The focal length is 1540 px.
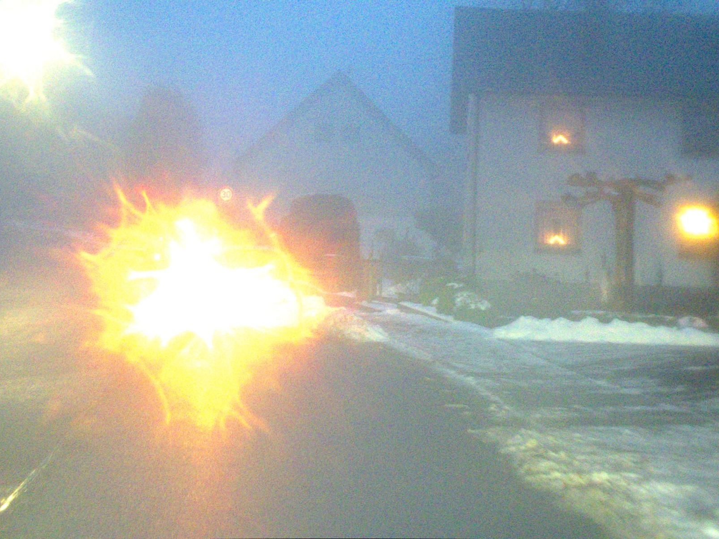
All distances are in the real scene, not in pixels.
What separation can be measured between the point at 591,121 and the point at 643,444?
31318 mm

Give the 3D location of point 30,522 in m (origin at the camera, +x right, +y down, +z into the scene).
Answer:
(-1.79, 1.37, 8.37)

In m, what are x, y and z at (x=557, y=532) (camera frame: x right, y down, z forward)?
(1.06, 1.41, 8.32)

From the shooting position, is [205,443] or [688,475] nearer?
[688,475]

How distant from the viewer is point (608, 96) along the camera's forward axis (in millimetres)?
41941

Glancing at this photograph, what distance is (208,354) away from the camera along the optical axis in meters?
20.8

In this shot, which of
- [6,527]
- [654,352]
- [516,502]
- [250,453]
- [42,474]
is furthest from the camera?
[654,352]

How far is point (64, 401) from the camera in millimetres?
14547

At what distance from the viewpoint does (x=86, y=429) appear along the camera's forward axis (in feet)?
41.0

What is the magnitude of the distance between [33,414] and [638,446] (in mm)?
5209

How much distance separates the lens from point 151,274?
35.0m

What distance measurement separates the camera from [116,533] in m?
8.17

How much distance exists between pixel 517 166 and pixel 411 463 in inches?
1256

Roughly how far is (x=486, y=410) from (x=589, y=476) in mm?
3902

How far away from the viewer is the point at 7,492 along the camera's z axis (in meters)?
9.37

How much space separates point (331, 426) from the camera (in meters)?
12.8

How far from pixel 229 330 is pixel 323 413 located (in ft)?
23.9

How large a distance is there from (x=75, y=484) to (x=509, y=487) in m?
2.73

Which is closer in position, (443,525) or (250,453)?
(443,525)

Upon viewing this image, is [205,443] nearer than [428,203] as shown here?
Yes

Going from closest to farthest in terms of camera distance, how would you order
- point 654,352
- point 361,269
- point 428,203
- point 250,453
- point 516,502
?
1. point 516,502
2. point 250,453
3. point 654,352
4. point 361,269
5. point 428,203

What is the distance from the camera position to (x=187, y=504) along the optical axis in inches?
352

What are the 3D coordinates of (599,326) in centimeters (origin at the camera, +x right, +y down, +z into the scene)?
(354, 84, 2276)
